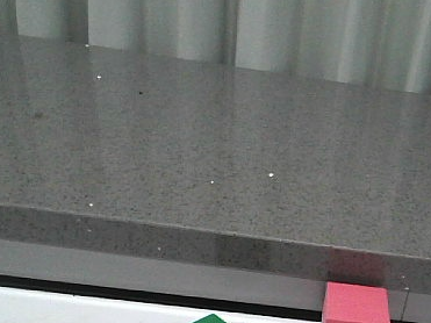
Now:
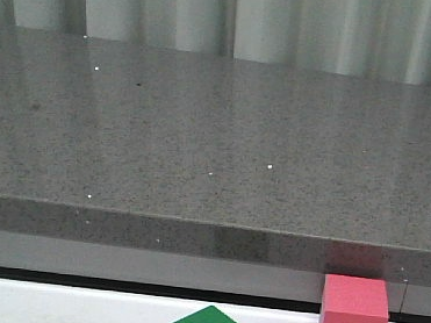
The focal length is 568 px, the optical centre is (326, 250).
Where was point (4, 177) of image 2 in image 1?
[6, 185]
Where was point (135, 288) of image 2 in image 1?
[136, 297]
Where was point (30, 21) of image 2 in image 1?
[33, 30]
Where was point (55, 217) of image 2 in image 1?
[56, 226]
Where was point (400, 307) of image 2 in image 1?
[401, 315]
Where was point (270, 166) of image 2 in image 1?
[271, 174]
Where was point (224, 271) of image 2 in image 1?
[225, 279]
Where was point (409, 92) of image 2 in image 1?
[410, 100]
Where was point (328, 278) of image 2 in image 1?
[329, 286]
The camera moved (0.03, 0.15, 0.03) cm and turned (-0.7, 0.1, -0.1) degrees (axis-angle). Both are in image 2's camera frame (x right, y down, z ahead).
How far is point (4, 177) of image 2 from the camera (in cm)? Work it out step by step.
Match in image 1: (6, 185)
Lens distortion: small
Corrected for the turn = (6, 185) rotated by (0.7, -0.1, 0.1) degrees = (4, 177)
Disparity in x = 4 - 4 = 0 px, too small to triangulate
Depth by eye ≈ 57.4 cm
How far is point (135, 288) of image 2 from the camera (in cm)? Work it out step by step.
Match in image 1: (136, 297)
Lens distortion: small
Corrected for the turn = (136, 297) rotated by (0.7, -0.1, 0.1) degrees = (135, 290)
Disparity in y = 290 - 288 = 2 px, too small to triangulate
Depth by eye ≈ 60.0 cm
